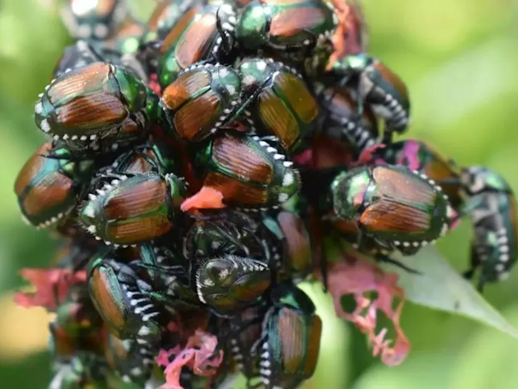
(1) What's the end-to-end length of the orange petal fragment at pixel (368, 307), in meters? A rough figure will do. Leave out the unit.
Solution: 0.01
(2) What's the camera's distance to the orange petal fragment at pixel (368, 307), in meters? A rough figure will do. Leave out the unit.
Solution: 0.10
(3) Report the depth value at the green leaf at pixel (453, 294). (in meters) A rough figure will do. Leave out the unit.
Solution: 0.10
(4) Where along the depth axis is the japanese beetle at pixel (490, 224), counting from the camera, in meters? A rough figure will do. Leave out the unit.
Solution: 0.11
